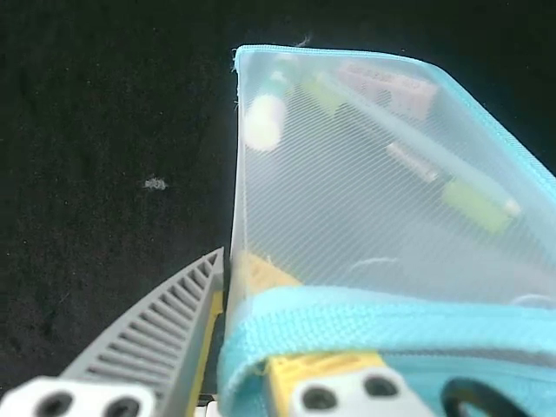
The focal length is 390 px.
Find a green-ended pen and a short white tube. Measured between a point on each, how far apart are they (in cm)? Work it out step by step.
Green-ended pen: pixel (475, 208), depth: about 22.1 cm
Short white tube: pixel (266, 121), depth: about 24.0 cm
Gap across the image: about 12.8 cm
Depth gap = 24.0 - 22.1 = 1.9 cm
Distance = sqrt(gap across the image^2 + depth gap^2) = sqrt(12.8^2 + 1.9^2) = 12.9 cm
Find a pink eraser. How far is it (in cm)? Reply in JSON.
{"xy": [386, 88], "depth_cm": 24.9}
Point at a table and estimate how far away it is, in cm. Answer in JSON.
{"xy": [104, 130], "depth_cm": 26.1}
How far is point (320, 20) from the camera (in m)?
0.262
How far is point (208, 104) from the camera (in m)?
0.262
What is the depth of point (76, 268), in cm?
26.6
